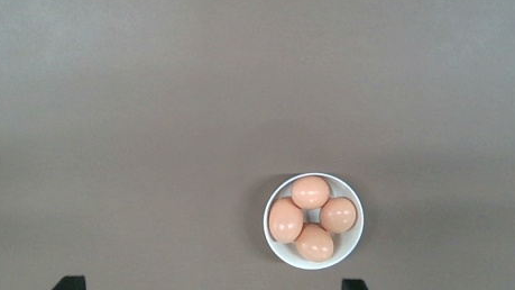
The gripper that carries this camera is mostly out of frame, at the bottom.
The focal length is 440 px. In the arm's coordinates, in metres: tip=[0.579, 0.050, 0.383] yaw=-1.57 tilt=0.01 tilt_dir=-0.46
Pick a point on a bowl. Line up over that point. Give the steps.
Bowl: at (313, 219)
Spot straight below the gripper: (233, 144)
Error right in the picture ≈ 0.099 m
Error up in the picture ≈ -0.094 m
Picture right, in the arm's axes = (cos(yaw), sin(yaw)) = (cos(-1.57), sin(-1.57)) = (0.001, -1.000)
Picture up, in the arm's axes = (-sin(yaw), cos(yaw)) = (1.000, 0.001)
Move = error right × picture right + error up × picture up = 0.099 × (0.001, -1.000) + (-0.094) × (1.000, 0.001) = (-0.094, -0.099) m
Target = tip + move = (0.579, 0.050) + (-0.094, -0.099) = (0.485, -0.049) m
Length of the move = √((-0.094)² + (-0.099)²) = 0.137 m
Already lined up (within 0.02 m)? 0.137 ≥ 0.02, so no
